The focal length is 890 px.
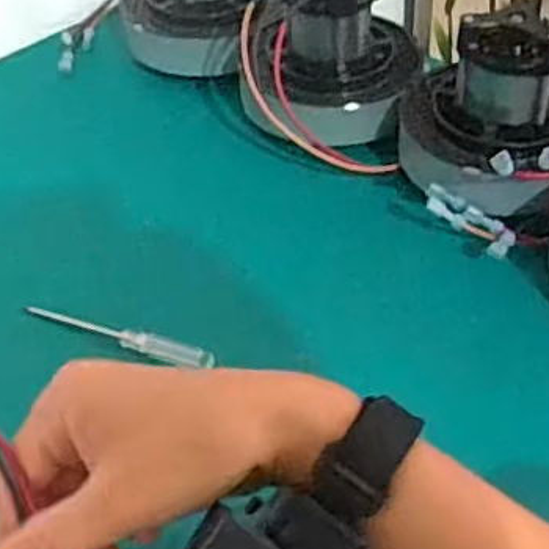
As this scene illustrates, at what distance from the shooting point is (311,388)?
319 mm

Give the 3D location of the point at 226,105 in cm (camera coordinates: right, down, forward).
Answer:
(-3.5, -12.4, 65.5)

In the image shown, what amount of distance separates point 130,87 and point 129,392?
40.5 centimetres

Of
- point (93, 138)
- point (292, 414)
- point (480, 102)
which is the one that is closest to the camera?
point (292, 414)

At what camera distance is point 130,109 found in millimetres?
663

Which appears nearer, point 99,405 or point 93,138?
point 99,405

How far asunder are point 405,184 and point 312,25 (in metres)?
0.126

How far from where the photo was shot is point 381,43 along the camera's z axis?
0.613m

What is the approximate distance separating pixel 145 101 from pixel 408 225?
23.4 cm

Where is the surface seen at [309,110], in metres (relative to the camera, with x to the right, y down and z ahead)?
(0.024, -0.113, 0.610)

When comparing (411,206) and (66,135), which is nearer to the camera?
(411,206)

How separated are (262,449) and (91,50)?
48.8cm

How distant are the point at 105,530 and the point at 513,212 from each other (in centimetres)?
32.6

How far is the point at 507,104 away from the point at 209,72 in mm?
238

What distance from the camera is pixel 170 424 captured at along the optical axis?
0.314 meters

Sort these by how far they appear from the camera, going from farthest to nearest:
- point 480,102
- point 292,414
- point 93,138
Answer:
point 93,138 > point 480,102 > point 292,414

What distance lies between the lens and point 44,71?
68.3 cm

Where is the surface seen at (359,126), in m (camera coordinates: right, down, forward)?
(0.058, -0.100, 0.596)

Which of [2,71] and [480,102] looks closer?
[480,102]

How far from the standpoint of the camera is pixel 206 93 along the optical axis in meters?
0.664

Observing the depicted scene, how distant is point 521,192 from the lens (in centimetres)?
53.0

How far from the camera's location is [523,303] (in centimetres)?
50.7

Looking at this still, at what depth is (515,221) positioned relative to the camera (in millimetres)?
528
